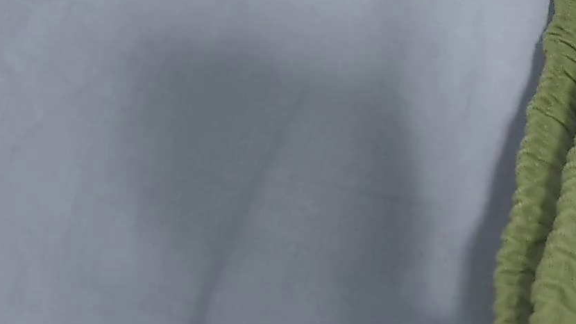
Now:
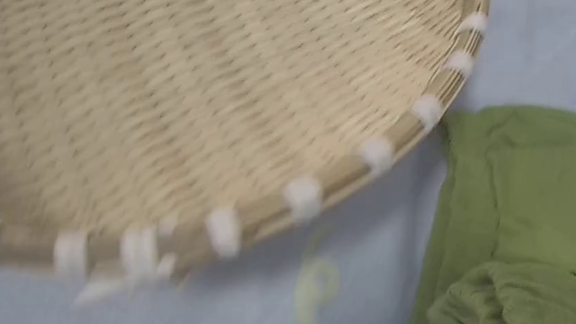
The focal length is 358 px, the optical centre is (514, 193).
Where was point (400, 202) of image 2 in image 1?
out of view
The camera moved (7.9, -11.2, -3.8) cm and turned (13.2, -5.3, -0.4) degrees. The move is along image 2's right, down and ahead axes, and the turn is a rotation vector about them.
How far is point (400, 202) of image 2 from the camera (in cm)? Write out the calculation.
In image 1: out of view, so can't triangulate
Depth ≈ 19.5 cm
